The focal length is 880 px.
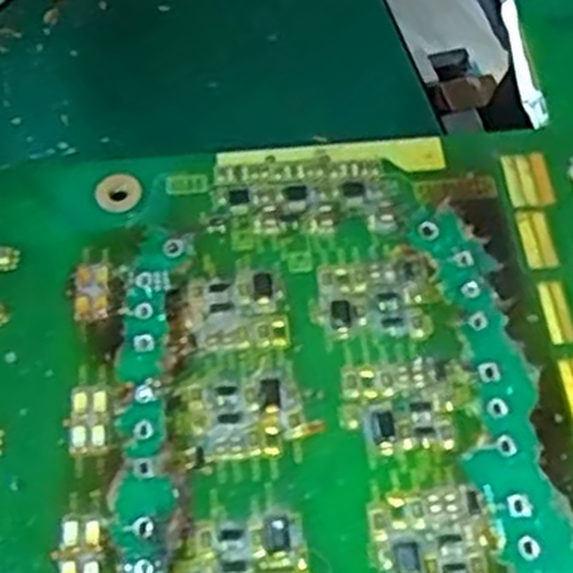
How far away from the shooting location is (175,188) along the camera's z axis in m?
0.143

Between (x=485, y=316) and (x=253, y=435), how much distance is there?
0.127ft

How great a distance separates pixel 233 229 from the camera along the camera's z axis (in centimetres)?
13.9

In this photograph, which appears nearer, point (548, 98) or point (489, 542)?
point (489, 542)

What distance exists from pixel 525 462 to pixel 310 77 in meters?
0.113

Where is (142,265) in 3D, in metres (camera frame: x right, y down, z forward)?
(-0.022, -0.003, 0.135)

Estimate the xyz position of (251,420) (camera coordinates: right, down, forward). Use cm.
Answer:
(-0.5, 1.9, 12.3)

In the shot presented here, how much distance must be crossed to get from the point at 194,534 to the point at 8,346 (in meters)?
0.039

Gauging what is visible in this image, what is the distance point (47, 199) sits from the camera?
14.1 cm

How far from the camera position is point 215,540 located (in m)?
0.115

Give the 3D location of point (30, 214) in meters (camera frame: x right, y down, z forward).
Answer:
(-0.041, -0.012, 0.140)

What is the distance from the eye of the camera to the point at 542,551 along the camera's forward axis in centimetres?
11.6

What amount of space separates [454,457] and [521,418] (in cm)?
1.1

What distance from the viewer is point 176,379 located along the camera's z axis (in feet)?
0.413

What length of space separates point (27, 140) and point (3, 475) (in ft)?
0.313

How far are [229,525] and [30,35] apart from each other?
0.139 metres

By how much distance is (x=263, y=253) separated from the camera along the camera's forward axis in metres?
0.137

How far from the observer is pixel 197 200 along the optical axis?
5.58 inches

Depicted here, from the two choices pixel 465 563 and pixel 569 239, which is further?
pixel 569 239

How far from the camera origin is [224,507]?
0.117 metres
